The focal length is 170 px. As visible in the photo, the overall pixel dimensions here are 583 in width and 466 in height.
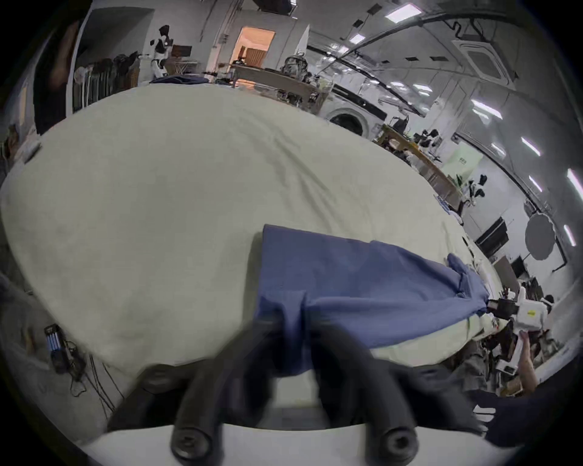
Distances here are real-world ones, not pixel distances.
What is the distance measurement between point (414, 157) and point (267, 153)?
5.063 m

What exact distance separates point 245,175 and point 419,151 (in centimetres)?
201.7

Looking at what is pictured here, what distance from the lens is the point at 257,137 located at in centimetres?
31.9

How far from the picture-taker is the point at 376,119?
1254 mm

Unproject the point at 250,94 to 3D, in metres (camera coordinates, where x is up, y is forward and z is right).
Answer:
(0.731, 0.703, -0.216)

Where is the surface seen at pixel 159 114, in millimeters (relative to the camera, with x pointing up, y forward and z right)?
(274, 258, -304)

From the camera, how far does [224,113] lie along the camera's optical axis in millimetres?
360

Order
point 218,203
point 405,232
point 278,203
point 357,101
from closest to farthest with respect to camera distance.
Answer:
point 218,203, point 278,203, point 405,232, point 357,101

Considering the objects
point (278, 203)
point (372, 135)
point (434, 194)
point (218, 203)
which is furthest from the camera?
point (372, 135)

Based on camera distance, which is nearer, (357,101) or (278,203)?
(278,203)

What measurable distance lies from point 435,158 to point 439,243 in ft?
15.624

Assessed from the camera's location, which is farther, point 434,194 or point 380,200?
point 434,194

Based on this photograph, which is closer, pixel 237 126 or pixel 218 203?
pixel 218 203

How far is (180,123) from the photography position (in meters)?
0.259

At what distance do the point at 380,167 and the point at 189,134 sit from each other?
62.4cm

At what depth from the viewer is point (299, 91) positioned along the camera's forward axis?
4.050ft

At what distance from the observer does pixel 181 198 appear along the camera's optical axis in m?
0.163

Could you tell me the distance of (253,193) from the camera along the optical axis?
0.211 m

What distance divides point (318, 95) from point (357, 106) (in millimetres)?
377

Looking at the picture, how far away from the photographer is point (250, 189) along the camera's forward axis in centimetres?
21.4

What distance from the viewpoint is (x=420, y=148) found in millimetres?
3285

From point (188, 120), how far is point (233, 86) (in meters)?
1.637

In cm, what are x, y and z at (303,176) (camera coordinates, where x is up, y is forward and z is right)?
(9.7, 28.4, 2.0)
